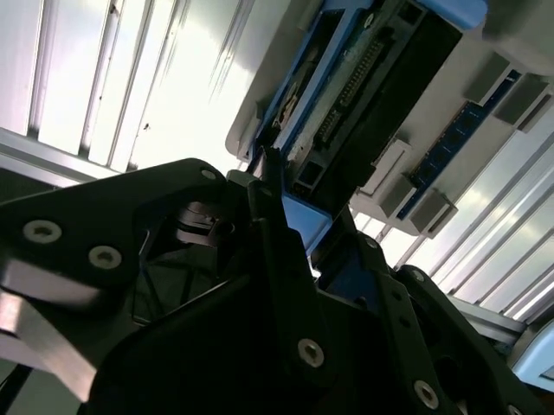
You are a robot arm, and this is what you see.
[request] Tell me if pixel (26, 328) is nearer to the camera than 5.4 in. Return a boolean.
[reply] true
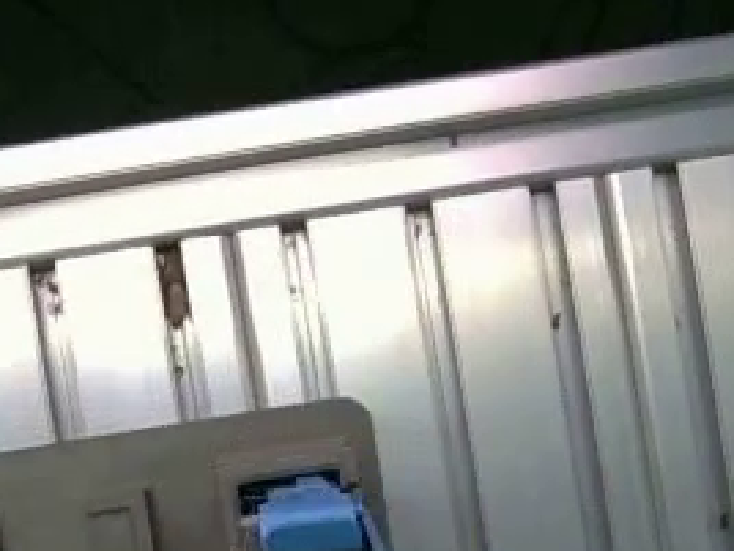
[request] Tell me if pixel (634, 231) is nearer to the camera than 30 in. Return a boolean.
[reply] true
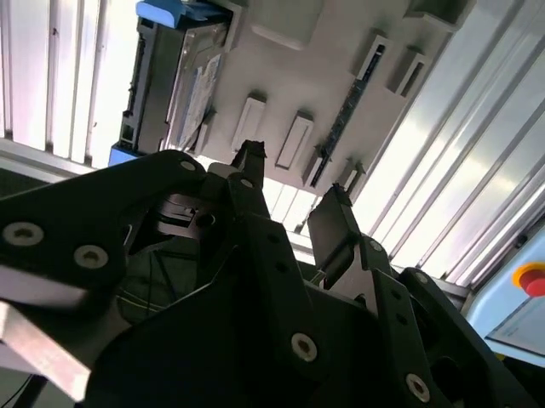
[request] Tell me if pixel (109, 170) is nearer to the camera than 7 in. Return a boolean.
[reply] true
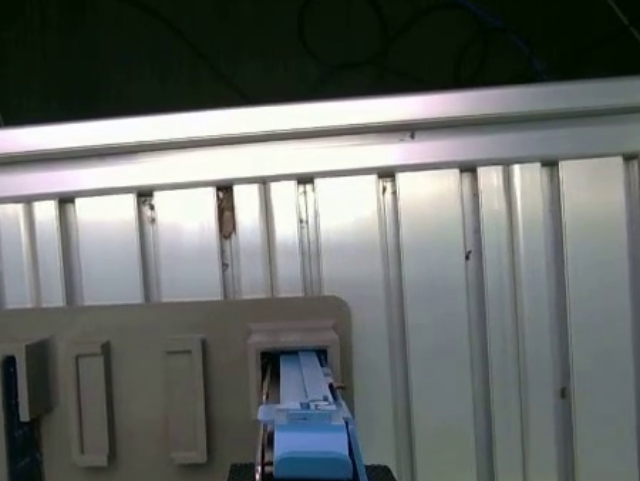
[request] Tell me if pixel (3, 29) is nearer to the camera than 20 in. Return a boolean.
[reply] false
